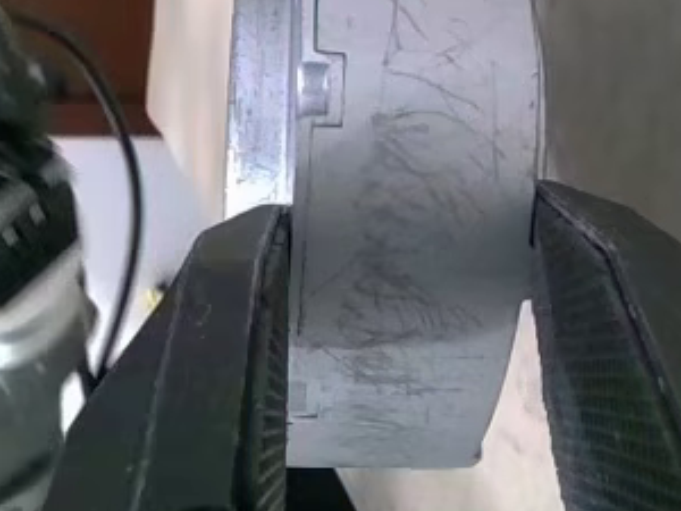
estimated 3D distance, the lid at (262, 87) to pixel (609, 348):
5.2cm.
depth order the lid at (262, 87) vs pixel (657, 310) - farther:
The lid at (262, 87).
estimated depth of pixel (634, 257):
7.8cm.
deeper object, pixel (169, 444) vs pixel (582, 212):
Pixel (582, 212).
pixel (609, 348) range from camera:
7.6cm.
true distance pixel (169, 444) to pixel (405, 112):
4.4cm.
